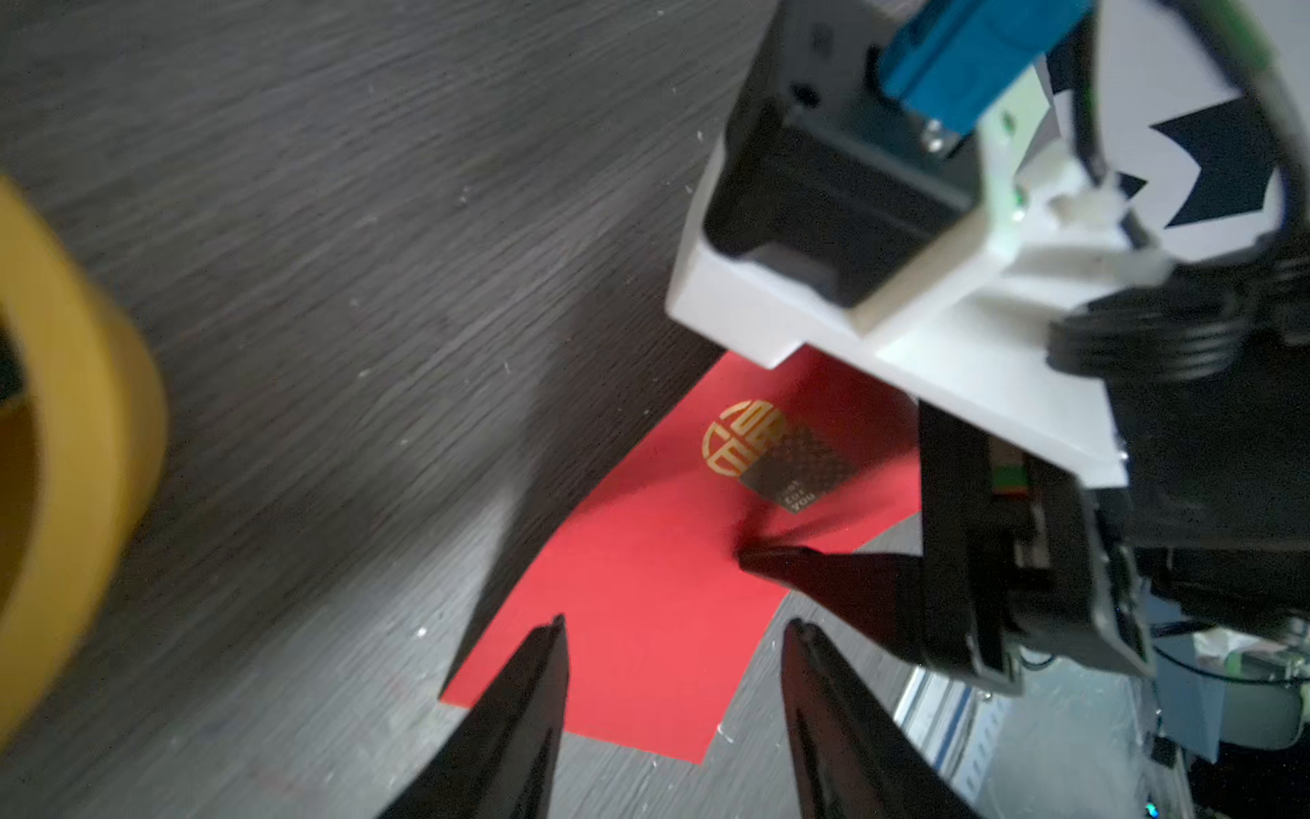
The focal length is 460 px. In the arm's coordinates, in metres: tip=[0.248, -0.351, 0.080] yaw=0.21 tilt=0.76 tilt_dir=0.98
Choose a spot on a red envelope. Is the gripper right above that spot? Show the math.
Red envelope: pixel (638, 602)
Spot straight below the gripper: (559, 573)
Error right in the picture ≈ 0.027 m
Error up in the picture ≈ -0.014 m
Picture right, in the arm's axes = (cos(yaw), sin(yaw)) = (cos(0.21), sin(0.21)) = (0.978, 0.208)
Picture up, in the arm's axes = (-sin(yaw), cos(yaw)) = (-0.208, 0.978)
Move = error right × picture right + error up × picture up = 0.027 × (0.978, 0.208) + (-0.014) × (-0.208, 0.978) = (0.029, -0.008) m
Target = tip + move = (0.248, -0.351) + (0.029, -0.008) = (0.277, -0.359) m
Distance to move = √(0.029² + (-0.008)²) = 0.030 m
Lined up (within 0.02 m)? 0.030 ≥ 0.02, so no
